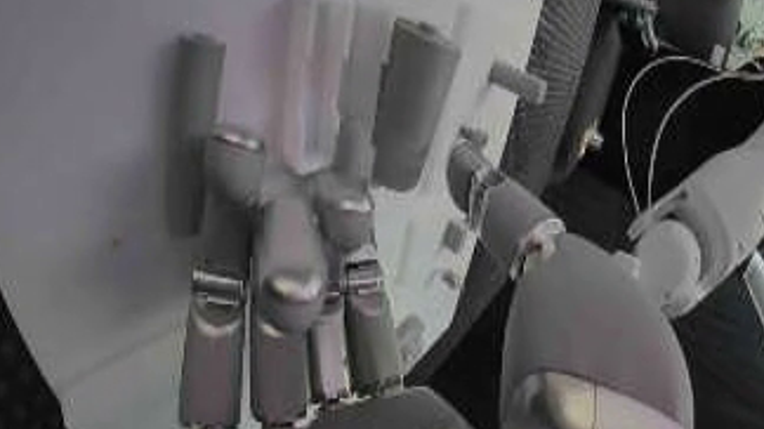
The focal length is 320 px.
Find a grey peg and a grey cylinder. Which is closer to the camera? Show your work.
Grey peg: at (522, 86), depth: about 21.6 cm
Grey cylinder: at (420, 62), depth: about 12.4 cm
Depths: 12.4 < 21.6
Answer: grey cylinder
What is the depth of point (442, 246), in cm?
29.6
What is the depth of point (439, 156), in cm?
22.2
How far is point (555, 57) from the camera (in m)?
0.389
